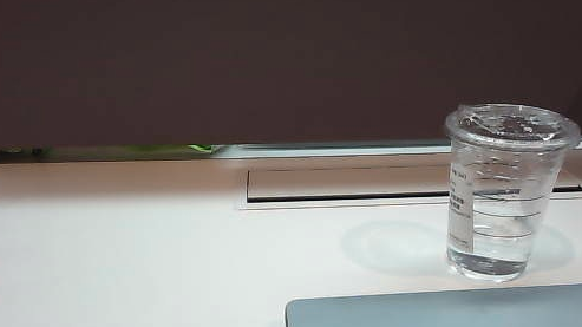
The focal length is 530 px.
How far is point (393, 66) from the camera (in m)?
0.64
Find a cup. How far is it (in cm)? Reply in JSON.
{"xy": [508, 146], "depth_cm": 36.7}
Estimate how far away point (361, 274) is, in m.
0.44
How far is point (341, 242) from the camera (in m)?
0.49
